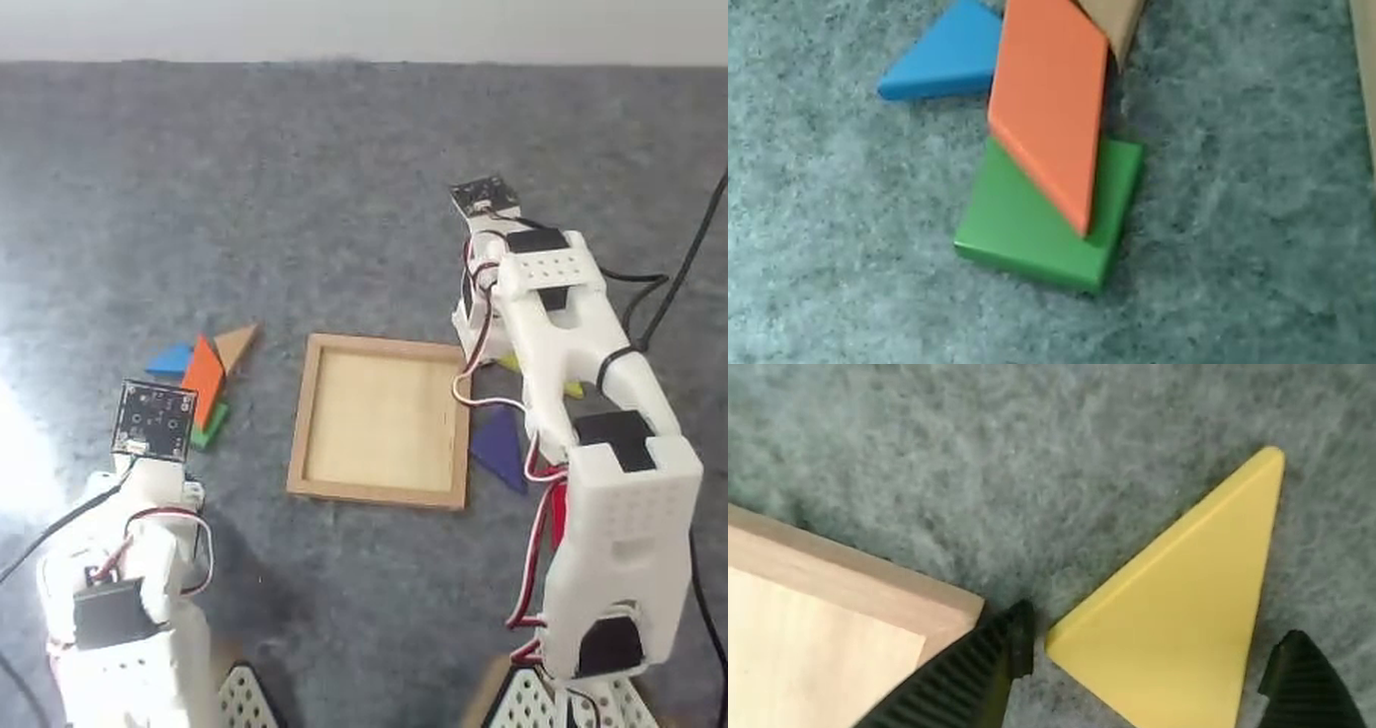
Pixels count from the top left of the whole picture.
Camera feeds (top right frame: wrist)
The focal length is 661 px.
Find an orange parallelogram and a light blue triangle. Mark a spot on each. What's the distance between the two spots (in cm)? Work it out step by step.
Orange parallelogram: pixel (1052, 89), depth ~ 14.5 cm
Light blue triangle: pixel (942, 58), depth ~ 15.2 cm
Offset across the image ~ 2.6 cm
Depth offset = 15.2 - 14.5 = 0.7 cm
Total distance = sqrt(offset across the image**2 + depth offset**2) = sqrt(2.6**2 + 0.7**2) = 2.7 cm
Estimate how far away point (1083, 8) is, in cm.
15.0
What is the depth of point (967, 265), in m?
0.15
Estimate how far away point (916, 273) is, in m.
0.14
